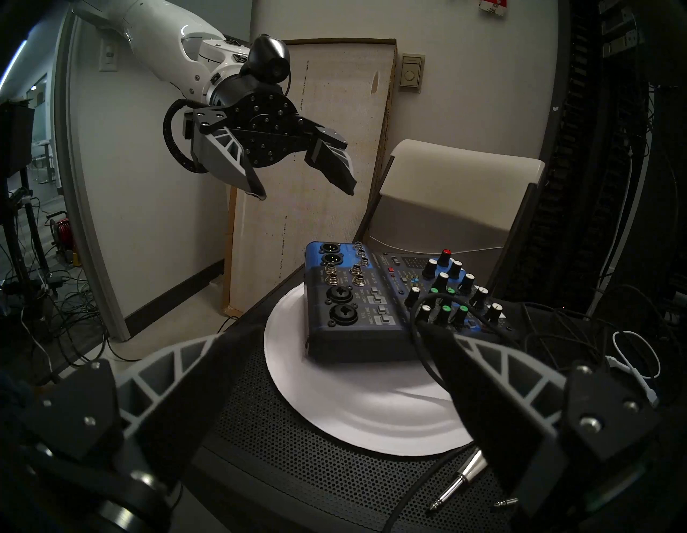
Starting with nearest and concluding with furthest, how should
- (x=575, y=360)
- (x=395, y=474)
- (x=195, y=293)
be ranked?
(x=395, y=474) < (x=575, y=360) < (x=195, y=293)

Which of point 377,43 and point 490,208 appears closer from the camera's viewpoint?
point 490,208

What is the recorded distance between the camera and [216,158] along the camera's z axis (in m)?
0.185

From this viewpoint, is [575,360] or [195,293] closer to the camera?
[575,360]

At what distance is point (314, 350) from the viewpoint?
0.192m

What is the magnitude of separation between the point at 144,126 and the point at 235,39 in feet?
1.681

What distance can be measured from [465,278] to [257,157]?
24.3 centimetres

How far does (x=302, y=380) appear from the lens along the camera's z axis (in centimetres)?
21.3

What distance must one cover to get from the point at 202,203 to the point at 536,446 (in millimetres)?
1487

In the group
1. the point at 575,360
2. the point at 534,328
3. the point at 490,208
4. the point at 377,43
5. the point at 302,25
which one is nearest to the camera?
the point at 575,360

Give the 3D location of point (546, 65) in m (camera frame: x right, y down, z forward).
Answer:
(0.751, -0.712, 0.740)

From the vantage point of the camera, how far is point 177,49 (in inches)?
9.52

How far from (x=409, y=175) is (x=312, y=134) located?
0.673 m

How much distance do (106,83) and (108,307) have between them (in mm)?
842

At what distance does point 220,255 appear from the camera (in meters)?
1.499

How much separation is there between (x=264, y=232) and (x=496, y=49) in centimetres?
117.0

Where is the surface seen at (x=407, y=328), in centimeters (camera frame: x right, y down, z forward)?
(5.3, 5.3, 20.1)

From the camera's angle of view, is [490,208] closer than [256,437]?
No

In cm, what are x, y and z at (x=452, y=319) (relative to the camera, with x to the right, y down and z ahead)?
(9.8, 5.1, 22.2)

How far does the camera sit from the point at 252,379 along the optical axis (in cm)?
21.4

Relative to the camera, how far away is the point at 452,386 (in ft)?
0.283

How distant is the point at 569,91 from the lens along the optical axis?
665 mm

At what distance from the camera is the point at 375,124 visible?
0.917m
